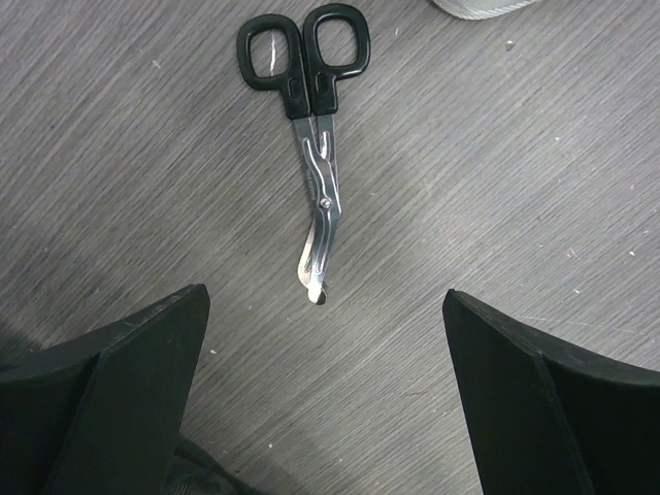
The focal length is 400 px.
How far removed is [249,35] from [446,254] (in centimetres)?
14.7

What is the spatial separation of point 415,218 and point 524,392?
134 millimetres

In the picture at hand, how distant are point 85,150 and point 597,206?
0.268 m

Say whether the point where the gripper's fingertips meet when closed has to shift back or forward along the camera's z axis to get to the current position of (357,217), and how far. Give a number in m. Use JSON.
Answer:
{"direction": "forward", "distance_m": 0.064}

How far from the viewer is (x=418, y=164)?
0.676ft

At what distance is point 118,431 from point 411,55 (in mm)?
190

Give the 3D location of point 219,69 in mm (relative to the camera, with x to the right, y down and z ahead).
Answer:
(-54, -87, 194)

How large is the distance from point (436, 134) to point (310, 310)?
115 mm

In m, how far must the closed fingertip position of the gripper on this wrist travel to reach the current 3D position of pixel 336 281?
0.074

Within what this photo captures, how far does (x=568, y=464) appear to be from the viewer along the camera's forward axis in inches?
2.88

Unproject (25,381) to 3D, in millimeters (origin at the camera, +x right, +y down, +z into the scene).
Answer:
(-47, 20, 61)

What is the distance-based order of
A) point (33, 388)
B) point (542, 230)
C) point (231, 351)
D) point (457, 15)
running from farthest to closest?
point (231, 351)
point (542, 230)
point (457, 15)
point (33, 388)

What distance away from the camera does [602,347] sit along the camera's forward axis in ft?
0.765

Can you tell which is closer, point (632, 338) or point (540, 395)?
point (540, 395)

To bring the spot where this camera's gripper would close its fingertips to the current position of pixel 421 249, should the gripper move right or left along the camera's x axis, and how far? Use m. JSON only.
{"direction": "right", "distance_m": 0.051}

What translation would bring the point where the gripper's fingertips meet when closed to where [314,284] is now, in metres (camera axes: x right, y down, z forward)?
(-0.007, 0.002, 0.070)

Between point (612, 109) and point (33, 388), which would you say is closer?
point (33, 388)

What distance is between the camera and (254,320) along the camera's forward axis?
230mm

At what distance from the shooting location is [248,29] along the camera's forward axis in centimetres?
18.8

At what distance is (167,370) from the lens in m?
0.112

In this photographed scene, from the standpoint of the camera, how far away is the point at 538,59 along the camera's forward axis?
192mm

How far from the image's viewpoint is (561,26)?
0.188 meters

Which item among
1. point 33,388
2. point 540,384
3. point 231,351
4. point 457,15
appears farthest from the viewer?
point 231,351

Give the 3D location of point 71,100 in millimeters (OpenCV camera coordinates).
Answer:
(-128, -74, 198)

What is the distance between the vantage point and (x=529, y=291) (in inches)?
8.83

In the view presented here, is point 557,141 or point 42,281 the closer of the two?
point 557,141

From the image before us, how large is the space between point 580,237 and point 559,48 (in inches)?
3.79
